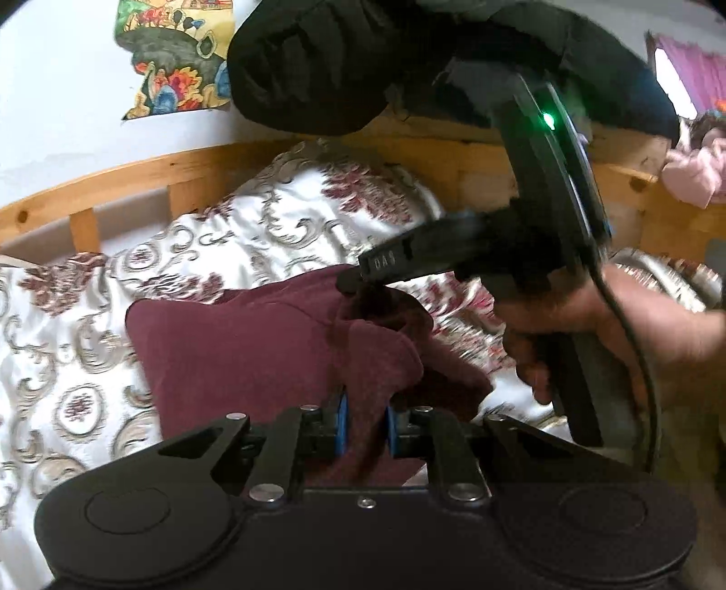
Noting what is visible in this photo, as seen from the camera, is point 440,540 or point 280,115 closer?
point 440,540

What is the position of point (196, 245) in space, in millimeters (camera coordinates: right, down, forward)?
(-260, -101, 461)

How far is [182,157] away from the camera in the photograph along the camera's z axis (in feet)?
1.620

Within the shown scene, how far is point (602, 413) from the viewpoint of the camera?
137mm

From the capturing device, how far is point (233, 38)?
13.35 inches

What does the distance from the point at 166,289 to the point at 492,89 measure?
1.706 feet

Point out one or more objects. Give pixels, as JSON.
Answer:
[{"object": "patterned bedspread", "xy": [67, 317]}, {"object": "maroon garment", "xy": [236, 346]}]

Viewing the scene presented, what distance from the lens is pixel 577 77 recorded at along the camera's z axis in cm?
27.7

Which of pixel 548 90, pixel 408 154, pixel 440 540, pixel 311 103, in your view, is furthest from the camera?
pixel 408 154

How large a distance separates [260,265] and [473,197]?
15.19 inches

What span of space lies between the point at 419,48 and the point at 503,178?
0.256 m

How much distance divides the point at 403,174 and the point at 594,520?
2.043ft

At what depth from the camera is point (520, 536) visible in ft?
0.143

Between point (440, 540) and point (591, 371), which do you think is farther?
point (591, 371)

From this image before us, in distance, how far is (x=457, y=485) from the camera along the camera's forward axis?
0.201ft

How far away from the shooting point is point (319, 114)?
0.425 metres

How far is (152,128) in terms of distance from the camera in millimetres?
475

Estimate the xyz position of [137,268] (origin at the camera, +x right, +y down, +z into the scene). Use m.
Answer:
(-0.336, -0.063, 0.410)
